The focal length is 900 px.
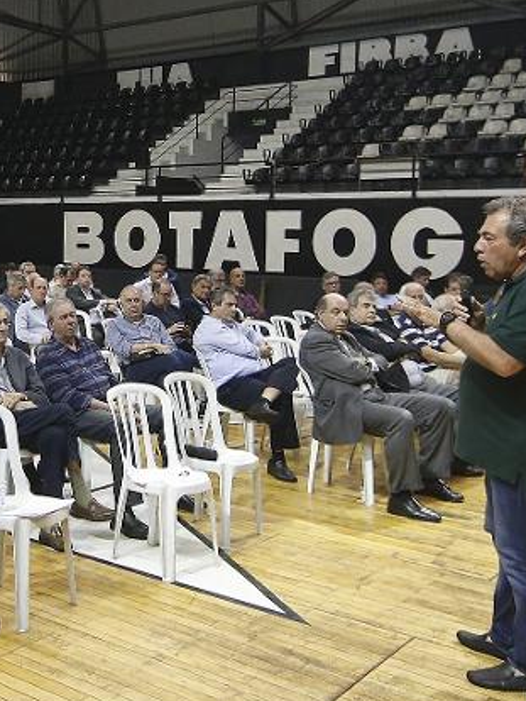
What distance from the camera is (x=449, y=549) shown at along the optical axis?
4.20 metres

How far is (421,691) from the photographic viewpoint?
283 centimetres

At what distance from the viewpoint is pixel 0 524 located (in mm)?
3257

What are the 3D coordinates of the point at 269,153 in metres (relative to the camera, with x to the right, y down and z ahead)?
(0.10, -3.06, 13.98)

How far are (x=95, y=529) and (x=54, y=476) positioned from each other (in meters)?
0.51

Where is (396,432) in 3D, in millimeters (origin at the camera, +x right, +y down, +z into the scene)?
(712, 438, 4794)

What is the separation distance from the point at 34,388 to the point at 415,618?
2079mm

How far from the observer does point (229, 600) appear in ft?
11.6

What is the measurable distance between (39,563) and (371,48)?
12163mm

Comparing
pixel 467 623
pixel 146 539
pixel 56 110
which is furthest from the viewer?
pixel 56 110

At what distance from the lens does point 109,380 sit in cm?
466

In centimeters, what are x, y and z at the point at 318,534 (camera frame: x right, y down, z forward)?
(27, 90, 438)

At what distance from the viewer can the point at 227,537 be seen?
416cm

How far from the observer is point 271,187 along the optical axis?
11.4m

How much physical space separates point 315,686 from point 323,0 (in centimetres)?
1352

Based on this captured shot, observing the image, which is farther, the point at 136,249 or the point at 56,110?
the point at 56,110

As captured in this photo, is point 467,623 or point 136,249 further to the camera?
point 136,249

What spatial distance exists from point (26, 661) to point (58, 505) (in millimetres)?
610

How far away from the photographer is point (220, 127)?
15.5m

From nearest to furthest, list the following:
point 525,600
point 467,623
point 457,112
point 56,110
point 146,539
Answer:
point 525,600
point 467,623
point 146,539
point 457,112
point 56,110

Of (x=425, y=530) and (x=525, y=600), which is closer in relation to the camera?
(x=525, y=600)

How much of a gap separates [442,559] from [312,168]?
27.5ft

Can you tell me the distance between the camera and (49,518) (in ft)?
10.9
